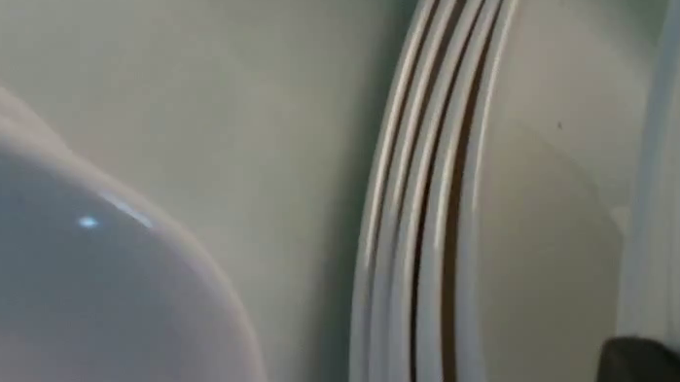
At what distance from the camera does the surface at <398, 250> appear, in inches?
8.6 inches or so.
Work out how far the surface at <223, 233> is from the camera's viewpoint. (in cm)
Looks like 21.7 centimetres.
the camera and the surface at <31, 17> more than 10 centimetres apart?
Yep.
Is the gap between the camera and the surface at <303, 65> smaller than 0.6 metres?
Yep.
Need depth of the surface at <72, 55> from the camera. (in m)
I'd estimate 0.196 metres.
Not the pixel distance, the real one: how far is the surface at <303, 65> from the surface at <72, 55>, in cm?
The distance is about 7.5 centimetres.
